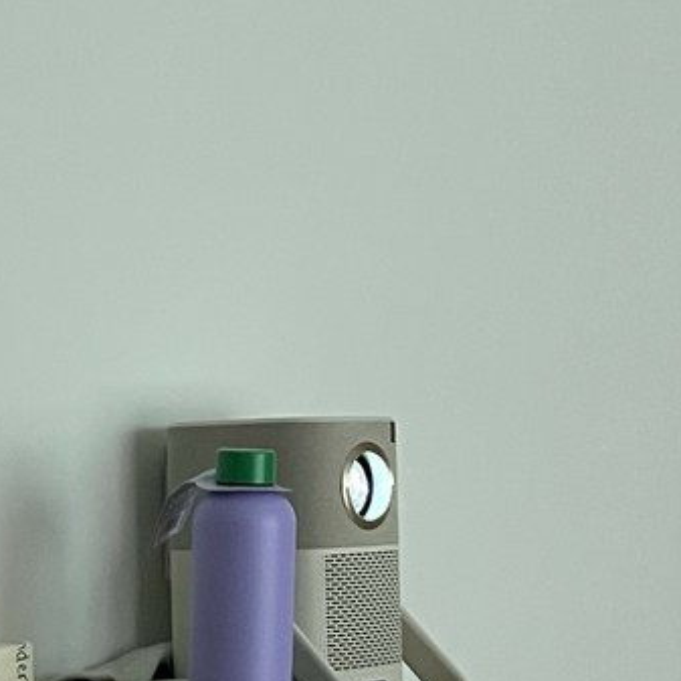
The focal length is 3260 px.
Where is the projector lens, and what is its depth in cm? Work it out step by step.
Pixel: (366, 485)
Endpoints: (366, 445), (368, 528)
Apparent size = √((368 − 366)² + (528 − 445)²) = 83 px
True size ≈ 6.1 cm
Depth = focal length × true size / apparent size = 3260 × 6.1 / 83 = 239.6 cm
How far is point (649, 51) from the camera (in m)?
2.96
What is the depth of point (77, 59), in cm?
240.6
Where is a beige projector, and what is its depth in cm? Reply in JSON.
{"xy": [334, 576], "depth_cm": 237.9}
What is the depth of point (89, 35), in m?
2.42
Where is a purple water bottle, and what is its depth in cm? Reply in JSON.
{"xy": [241, 611], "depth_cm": 226.4}
